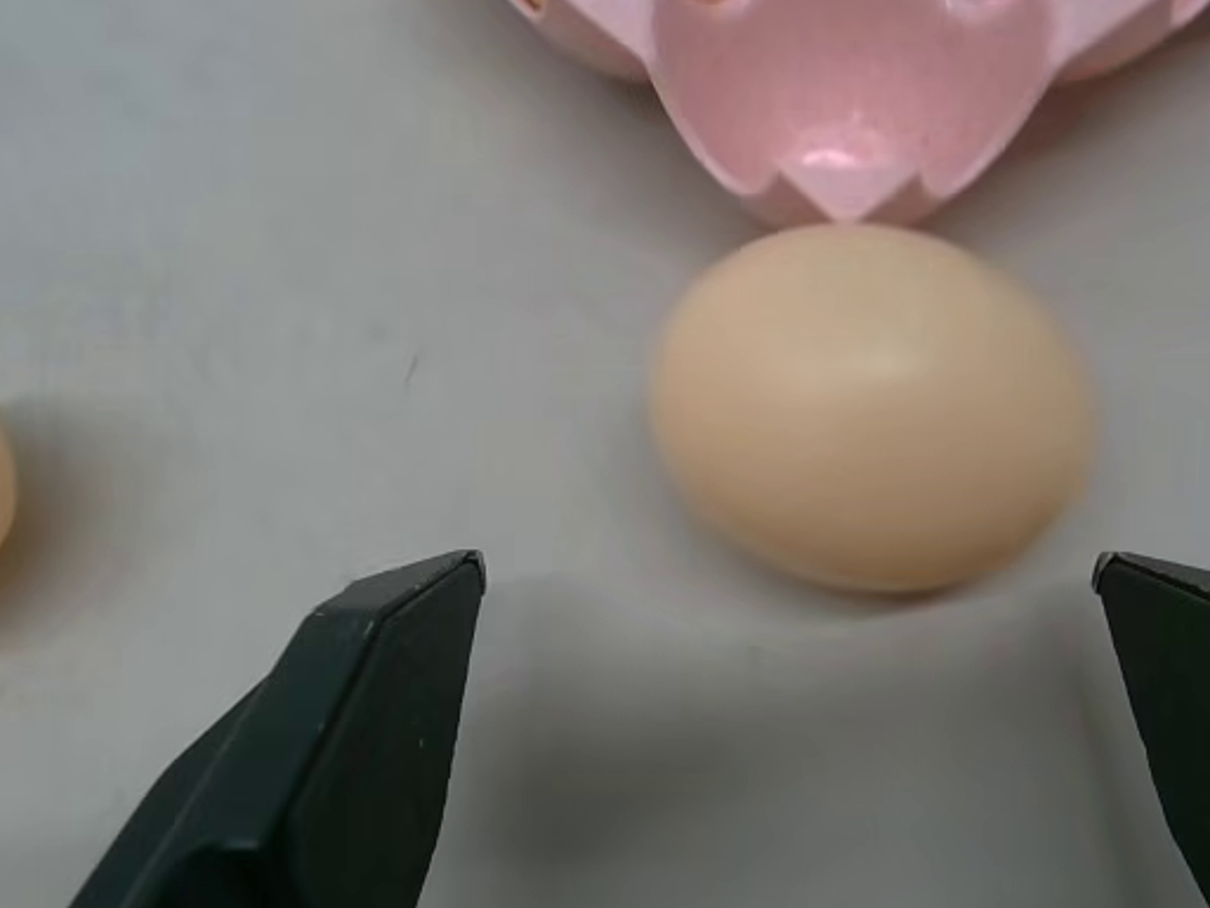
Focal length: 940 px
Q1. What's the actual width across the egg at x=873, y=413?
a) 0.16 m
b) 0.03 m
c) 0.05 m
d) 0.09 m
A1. c)

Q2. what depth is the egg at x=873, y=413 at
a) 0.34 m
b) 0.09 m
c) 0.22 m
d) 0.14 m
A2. b)

